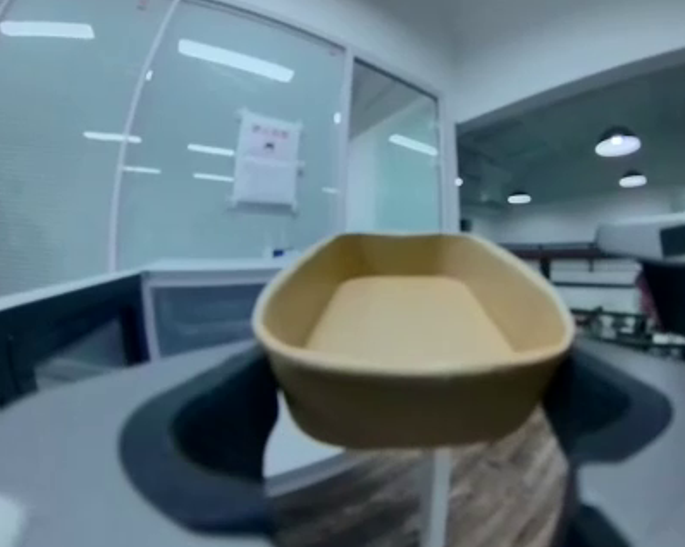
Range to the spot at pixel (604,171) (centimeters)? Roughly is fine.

Roughly 334 centimeters.

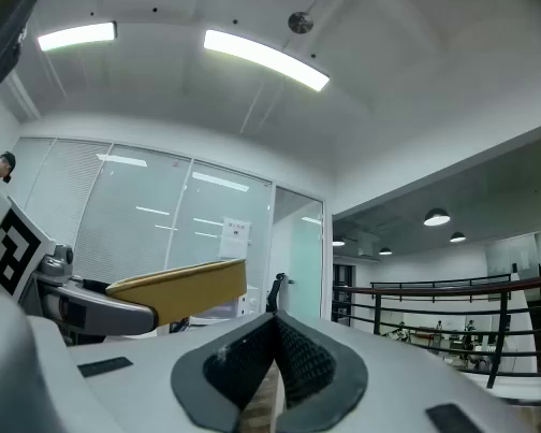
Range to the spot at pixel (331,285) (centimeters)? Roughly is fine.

Roughly 217 centimeters.

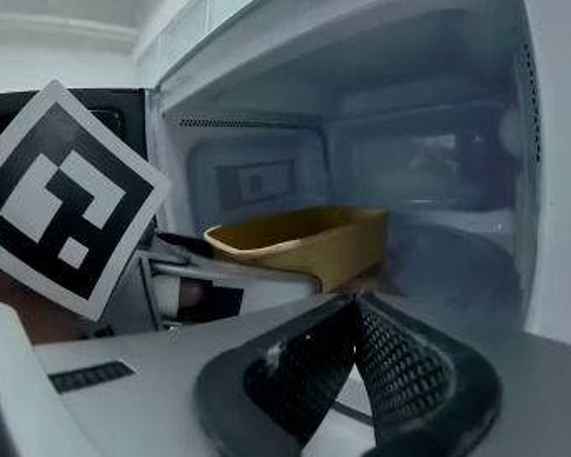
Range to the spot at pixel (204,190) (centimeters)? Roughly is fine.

Roughly 30 centimeters.

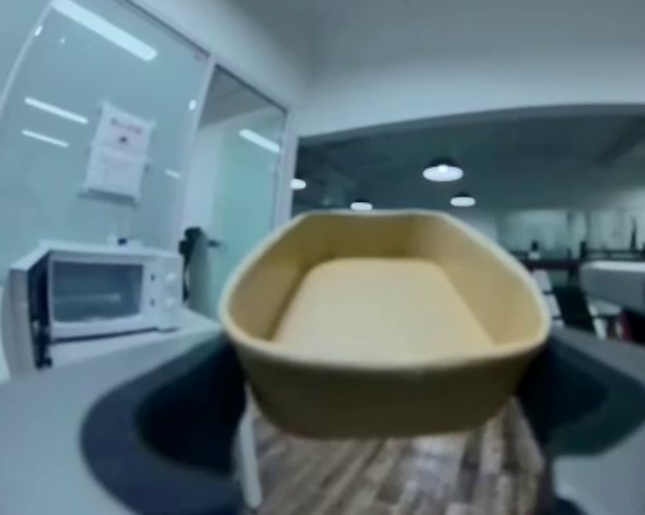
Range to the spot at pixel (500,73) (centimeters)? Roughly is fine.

Roughly 139 centimeters.

